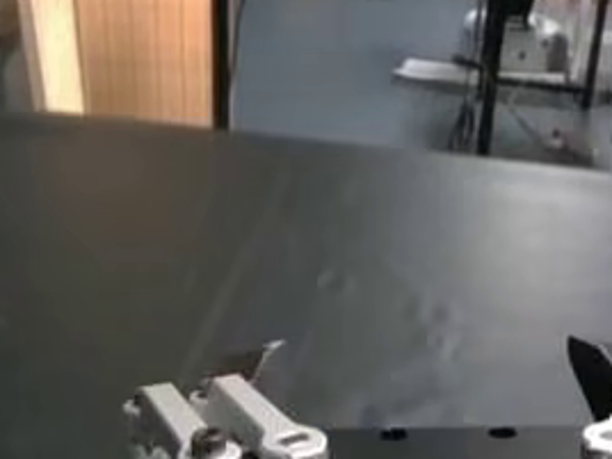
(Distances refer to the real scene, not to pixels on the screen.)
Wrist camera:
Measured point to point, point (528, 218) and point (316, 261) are 158 millimeters apart.
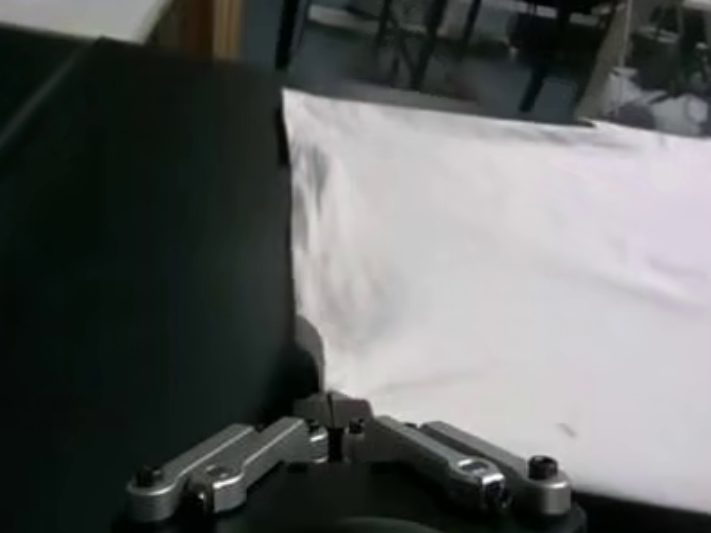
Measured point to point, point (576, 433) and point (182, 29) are 1016 millimeters apart.
